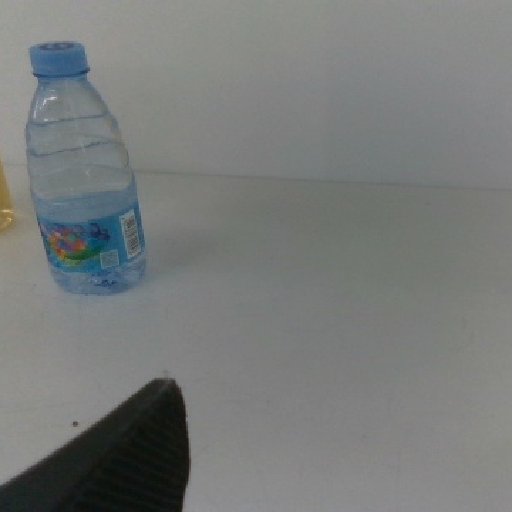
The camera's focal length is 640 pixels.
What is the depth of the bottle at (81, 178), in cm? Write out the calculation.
Physical size ≈ 16.4 cm
Edge pixels: (50, 43), (108, 294)
Apparent size = √((108 - 50)² + (294 - 43)²) = 258 px
Depth = focal length · physical size / apparent size = 640 · 16.4 / 258 = 40.7 cm
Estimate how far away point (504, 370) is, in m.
0.39
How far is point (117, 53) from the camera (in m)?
0.58
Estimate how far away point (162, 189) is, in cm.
60.8
